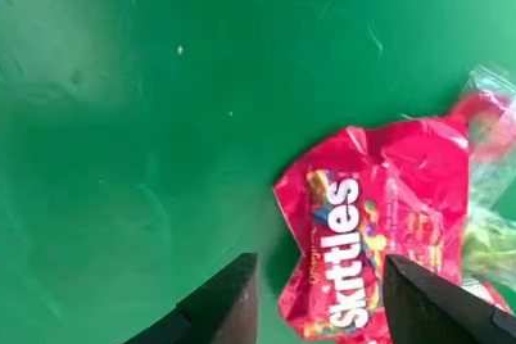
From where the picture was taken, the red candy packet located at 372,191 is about 14.0 cm away.
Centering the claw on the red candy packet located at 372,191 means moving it 1.6 cm right and 1.1 cm up.
